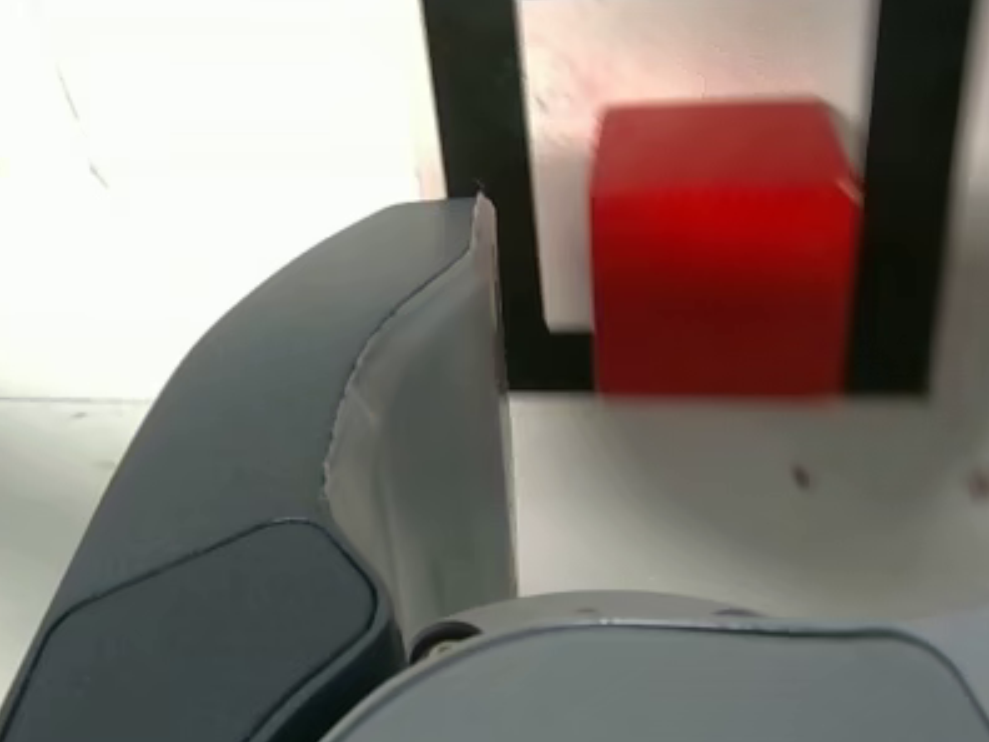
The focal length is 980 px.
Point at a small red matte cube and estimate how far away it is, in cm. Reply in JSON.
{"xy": [725, 203], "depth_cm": 14.8}
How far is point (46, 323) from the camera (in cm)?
23.4
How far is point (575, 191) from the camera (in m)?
0.19
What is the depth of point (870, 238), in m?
0.19
